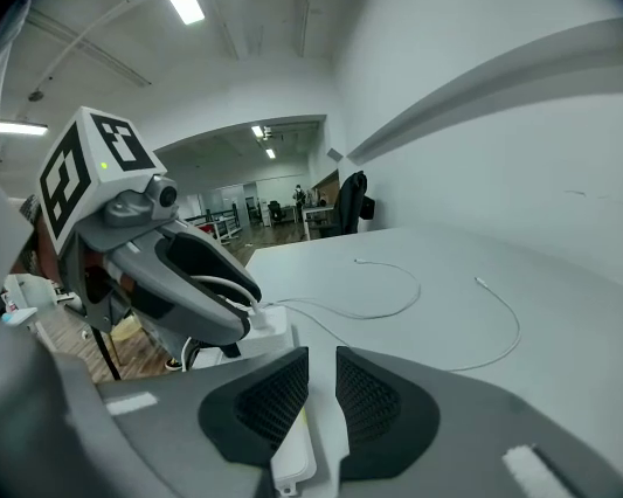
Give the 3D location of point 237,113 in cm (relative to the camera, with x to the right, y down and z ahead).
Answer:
(-104.5, -187.2, 206.3)

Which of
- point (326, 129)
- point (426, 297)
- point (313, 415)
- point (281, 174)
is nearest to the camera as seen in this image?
point (313, 415)

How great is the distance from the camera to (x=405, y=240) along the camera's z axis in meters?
0.663

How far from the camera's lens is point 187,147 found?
4.417 metres

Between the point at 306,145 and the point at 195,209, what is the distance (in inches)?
160.66

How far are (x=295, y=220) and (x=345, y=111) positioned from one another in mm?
3927

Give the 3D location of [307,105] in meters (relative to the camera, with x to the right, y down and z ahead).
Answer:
(-0.088, -2.018, 2.128)

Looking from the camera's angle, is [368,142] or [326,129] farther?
[326,129]

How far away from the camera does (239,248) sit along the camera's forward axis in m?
4.386

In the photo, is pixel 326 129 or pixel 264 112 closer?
pixel 264 112

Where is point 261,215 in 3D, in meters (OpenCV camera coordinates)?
(-1.621, -1.079, 5.588)

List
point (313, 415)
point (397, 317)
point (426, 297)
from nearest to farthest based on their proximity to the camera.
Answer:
point (313, 415)
point (397, 317)
point (426, 297)

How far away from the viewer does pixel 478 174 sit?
63.8cm

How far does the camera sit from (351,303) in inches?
12.16

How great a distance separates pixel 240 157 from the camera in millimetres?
4967

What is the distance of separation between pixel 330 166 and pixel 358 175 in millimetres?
2149

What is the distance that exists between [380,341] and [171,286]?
0.773 ft

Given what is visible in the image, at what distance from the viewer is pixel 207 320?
3.76 inches

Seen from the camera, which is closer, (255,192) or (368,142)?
(368,142)

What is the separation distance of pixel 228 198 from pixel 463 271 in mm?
6067

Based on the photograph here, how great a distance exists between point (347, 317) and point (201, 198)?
6367 millimetres

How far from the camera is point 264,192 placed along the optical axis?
531.7cm

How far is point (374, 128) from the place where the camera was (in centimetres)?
134.9
